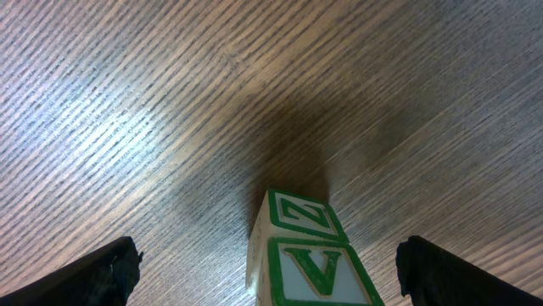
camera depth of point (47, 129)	10.9 cm
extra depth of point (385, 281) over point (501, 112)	2.6 cm
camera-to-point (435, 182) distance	12.5 cm
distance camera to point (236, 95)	10.9 cm
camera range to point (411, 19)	10.3 cm
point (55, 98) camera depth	10.6 cm
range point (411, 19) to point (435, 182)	7.1 cm
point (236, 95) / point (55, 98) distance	7.0 cm
